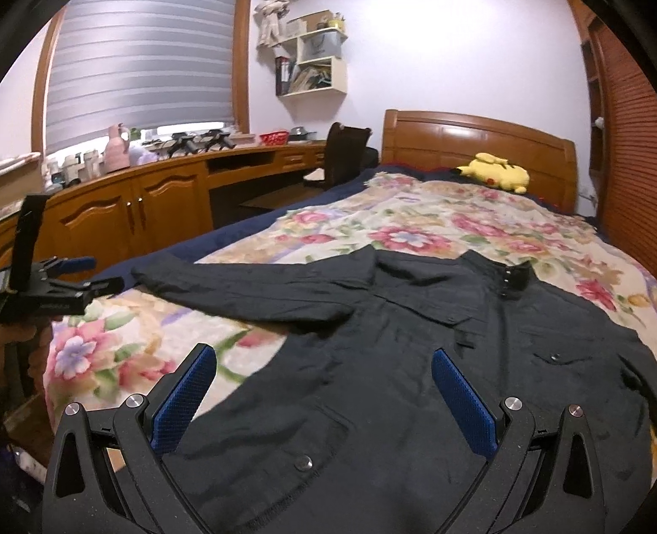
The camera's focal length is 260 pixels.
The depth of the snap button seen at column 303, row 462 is 16.0 cm.
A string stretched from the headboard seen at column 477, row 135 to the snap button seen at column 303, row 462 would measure 191.7 cm.
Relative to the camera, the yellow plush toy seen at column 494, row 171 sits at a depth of 123.0 cm.
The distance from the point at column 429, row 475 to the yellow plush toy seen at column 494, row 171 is 159.3 cm.
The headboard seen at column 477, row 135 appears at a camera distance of 138.3 cm.
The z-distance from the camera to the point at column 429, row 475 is 13.7 cm.
